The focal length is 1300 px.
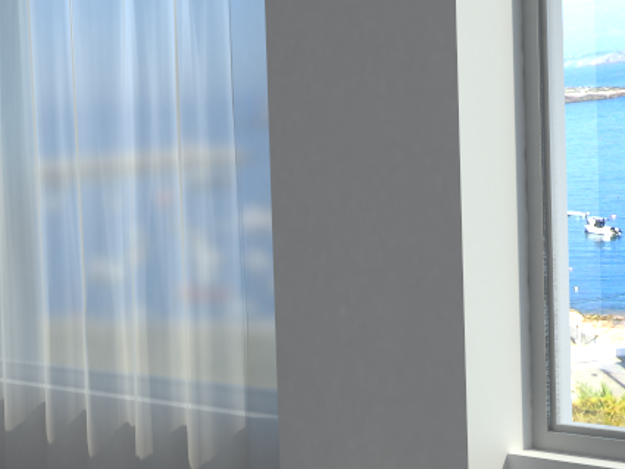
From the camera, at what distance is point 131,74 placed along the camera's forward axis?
4.52 m

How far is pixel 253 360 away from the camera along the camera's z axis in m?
4.03

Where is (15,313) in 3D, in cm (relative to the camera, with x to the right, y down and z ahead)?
(-121, 32, 524)

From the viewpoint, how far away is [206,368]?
14.0ft

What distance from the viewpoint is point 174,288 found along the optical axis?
447cm

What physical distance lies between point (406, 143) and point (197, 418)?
1.33 metres

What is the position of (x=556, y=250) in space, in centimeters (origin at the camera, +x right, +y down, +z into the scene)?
(63, 4, 346)

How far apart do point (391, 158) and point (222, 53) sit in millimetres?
958

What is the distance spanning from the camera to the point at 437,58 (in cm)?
338

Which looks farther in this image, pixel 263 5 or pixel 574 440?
pixel 263 5

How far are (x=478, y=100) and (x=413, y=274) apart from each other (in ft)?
1.57

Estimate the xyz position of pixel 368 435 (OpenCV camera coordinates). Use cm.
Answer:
(15, 56, 360)

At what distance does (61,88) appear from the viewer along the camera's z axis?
16.3ft

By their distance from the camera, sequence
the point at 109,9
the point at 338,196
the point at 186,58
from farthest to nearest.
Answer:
the point at 109,9, the point at 186,58, the point at 338,196

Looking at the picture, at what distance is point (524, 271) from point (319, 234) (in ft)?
1.96

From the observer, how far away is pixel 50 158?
499cm

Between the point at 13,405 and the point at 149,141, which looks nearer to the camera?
the point at 149,141

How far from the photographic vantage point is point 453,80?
3344 millimetres

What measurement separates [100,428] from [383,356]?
1577mm

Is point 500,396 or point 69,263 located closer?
point 500,396

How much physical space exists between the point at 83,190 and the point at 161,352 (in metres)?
0.71

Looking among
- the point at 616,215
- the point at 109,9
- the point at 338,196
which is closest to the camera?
the point at 616,215

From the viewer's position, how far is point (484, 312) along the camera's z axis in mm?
3384
